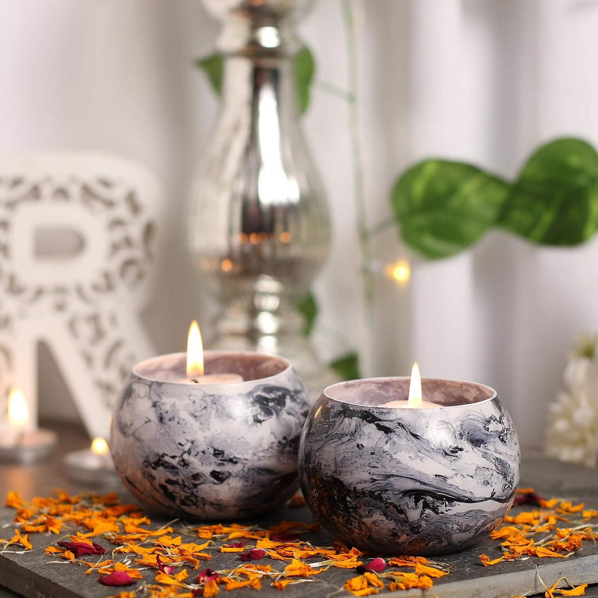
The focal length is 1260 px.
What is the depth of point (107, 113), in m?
0.90
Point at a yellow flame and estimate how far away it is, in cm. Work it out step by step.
Position in the image: (194, 351)
Endpoints: (194, 320), (195, 375)
Size in pixels = sqrt((195 - 194)^2 + (375 - 320)^2) = 55 px
Real size ≈ 2.7 cm
Depth = focal length * real size / size in pixels = 1260 * 2.7 / 55 = 61.9 cm
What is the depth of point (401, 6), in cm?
82.5
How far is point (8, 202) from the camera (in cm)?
81.0
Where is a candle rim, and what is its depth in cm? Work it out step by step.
Position in the image: (407, 380)
Endpoints: (323, 392), (497, 395)
Size in pixels = sqrt((497 - 323)^2 + (395 - 392)^2) = 174 px
Real size ≈ 7.8 cm
Depth = focal length * real size / size in pixels = 1260 * 7.8 / 174 = 56.5 cm
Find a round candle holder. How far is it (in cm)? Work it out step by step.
Position in the image: (409, 466)
Endpoints: (300, 462), (517, 469)
Size in pixels = sqrt((517 - 300)^2 + (469 - 462)^2) = 217 px
Real size ≈ 9.0 cm
Depth = focal length * real size / size in pixels = 1260 * 9.0 / 217 = 52.3 cm
